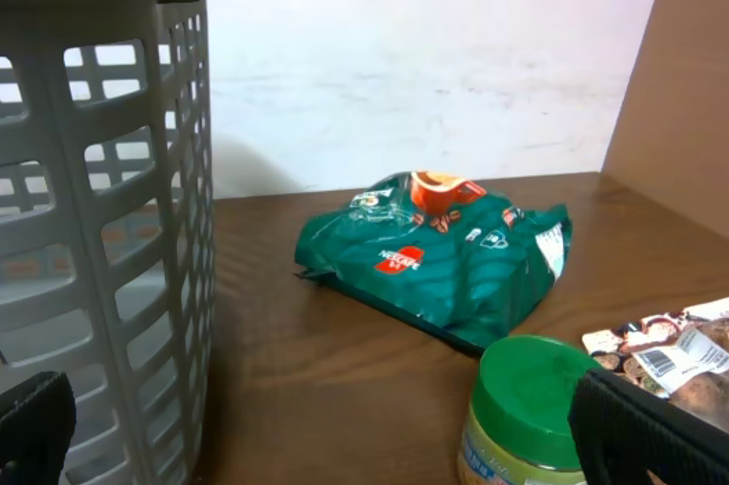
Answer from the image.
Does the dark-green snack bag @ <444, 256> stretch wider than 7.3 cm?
Yes
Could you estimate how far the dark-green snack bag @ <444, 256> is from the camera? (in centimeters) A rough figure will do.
I'd estimate 36 cm.
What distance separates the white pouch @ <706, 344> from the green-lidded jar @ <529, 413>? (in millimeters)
Around 195 mm, point to point.
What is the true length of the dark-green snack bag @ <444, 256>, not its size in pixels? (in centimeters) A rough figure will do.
I'd guess 19 cm.
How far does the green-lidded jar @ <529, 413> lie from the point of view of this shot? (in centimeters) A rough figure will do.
Roughly 20 cm from the viewpoint.
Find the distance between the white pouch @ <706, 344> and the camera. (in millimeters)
Around 303 mm.
